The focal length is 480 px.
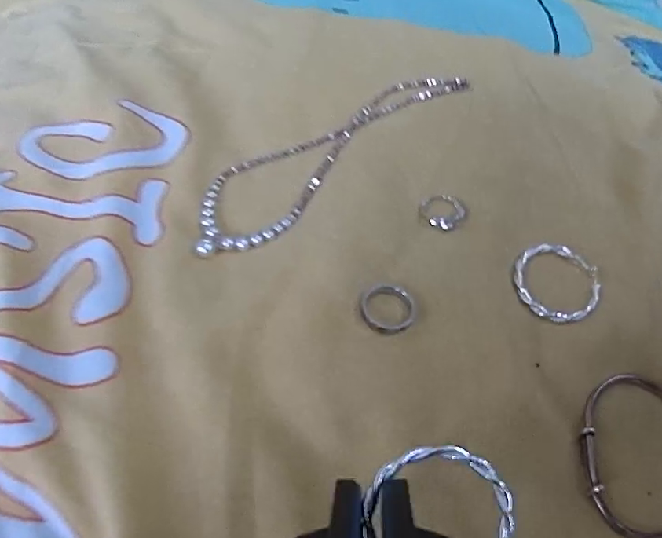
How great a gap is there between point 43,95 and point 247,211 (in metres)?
0.20

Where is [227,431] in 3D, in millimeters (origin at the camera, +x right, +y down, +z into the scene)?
(-35, 53, 151)

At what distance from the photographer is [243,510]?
135mm

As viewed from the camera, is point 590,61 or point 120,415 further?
point 590,61

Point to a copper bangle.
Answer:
[646, 467]

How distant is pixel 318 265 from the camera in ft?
0.65

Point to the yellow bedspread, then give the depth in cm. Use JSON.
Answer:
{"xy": [144, 483], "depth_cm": 13.7}

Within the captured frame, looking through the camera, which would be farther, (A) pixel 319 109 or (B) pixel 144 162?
(A) pixel 319 109

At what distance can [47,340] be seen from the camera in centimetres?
16.7

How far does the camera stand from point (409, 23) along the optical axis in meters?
0.33

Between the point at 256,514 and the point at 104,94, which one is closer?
the point at 256,514

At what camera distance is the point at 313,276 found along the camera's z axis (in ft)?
0.63

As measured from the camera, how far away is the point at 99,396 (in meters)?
0.15

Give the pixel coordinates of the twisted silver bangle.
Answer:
(442, 514)

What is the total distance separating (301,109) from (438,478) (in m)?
0.20

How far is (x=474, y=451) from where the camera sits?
0.494 ft

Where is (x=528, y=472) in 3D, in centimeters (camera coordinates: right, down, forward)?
(6.9, 6.9, 14.6)

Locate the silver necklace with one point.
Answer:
(316,177)

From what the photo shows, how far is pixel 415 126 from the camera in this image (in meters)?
0.25

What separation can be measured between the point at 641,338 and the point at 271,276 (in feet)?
0.54

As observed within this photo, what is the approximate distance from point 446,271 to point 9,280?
0.19 meters
